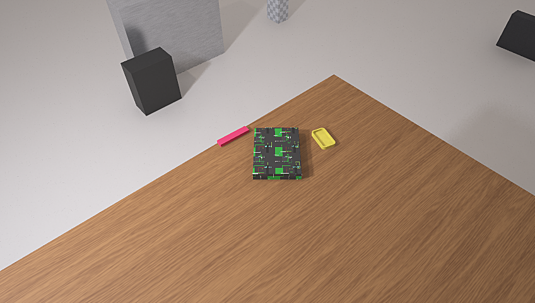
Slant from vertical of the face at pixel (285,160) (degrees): 90
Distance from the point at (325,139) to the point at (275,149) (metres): 0.186
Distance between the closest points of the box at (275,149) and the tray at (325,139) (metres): 0.047
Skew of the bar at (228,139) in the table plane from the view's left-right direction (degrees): 37
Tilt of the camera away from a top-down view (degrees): 42
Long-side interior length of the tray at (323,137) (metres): 0.078
